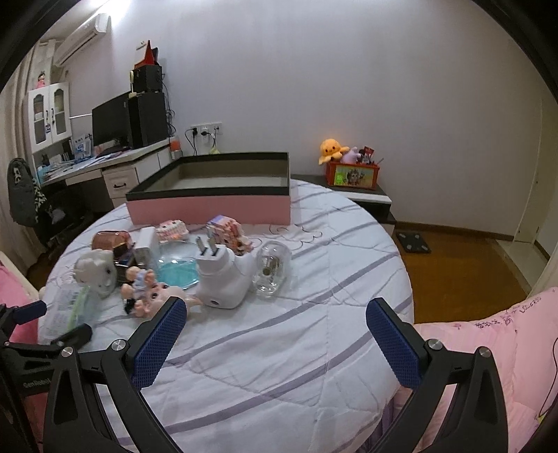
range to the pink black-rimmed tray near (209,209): 11.5 in
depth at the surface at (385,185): 54.4 in
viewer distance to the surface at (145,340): 2.7 in
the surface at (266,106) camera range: 46.4 in
